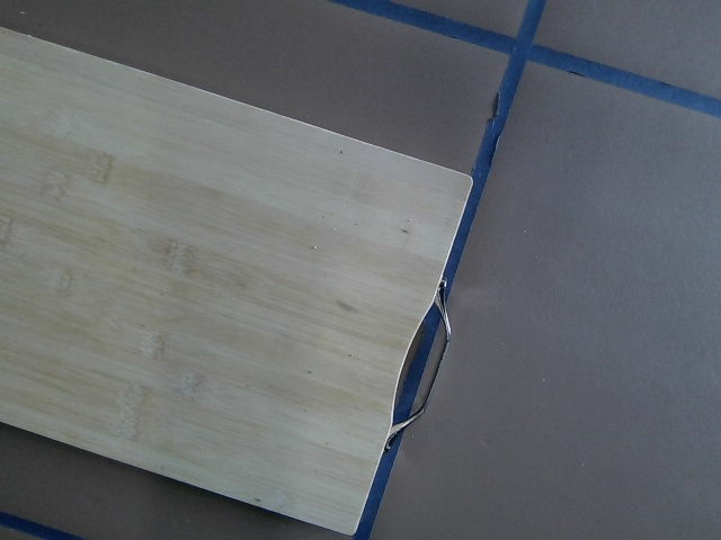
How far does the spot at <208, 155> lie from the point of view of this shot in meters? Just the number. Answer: 0.322
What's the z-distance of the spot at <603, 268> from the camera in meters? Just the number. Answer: 0.329
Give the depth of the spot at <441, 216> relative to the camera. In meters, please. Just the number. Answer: 0.320
